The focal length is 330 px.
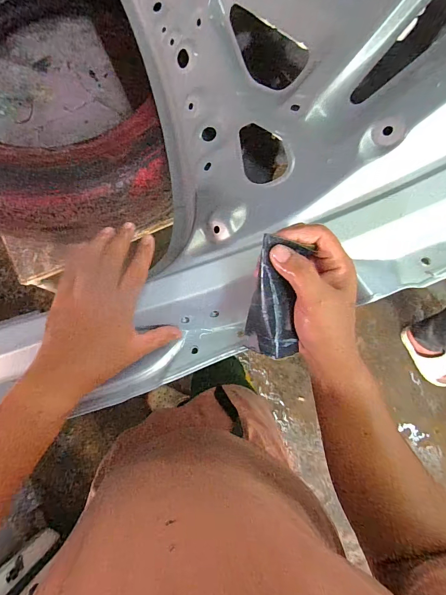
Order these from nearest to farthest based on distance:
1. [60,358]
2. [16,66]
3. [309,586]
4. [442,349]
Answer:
[309,586], [60,358], [16,66], [442,349]

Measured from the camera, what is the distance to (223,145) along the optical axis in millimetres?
419

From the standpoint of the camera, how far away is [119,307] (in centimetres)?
33.3

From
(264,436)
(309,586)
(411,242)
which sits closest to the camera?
(309,586)

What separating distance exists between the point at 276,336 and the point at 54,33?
0.93m

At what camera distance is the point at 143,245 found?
1.125 feet

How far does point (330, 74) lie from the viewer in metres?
0.36

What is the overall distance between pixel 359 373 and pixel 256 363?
3.804ft

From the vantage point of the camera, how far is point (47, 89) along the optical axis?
740 mm

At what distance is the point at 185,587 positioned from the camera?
0.839 feet

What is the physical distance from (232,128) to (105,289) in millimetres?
260

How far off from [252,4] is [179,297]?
1.297 feet

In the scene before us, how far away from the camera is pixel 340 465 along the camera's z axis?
1.216ft

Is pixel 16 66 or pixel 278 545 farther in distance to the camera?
pixel 16 66

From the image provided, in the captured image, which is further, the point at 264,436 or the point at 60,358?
the point at 264,436

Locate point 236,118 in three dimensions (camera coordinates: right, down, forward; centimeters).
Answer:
(1.6, -22.7, 41.7)

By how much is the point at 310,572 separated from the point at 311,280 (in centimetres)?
21.8

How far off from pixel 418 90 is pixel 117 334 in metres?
0.37

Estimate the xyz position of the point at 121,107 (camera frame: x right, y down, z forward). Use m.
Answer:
(-0.238, -0.445, 0.750)

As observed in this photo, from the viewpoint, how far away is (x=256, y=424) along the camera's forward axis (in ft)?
1.93

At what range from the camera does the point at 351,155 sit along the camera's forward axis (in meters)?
0.34

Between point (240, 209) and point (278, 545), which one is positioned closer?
point (278, 545)

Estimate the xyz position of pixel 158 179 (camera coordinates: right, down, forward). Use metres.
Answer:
(-0.108, -0.197, 0.542)
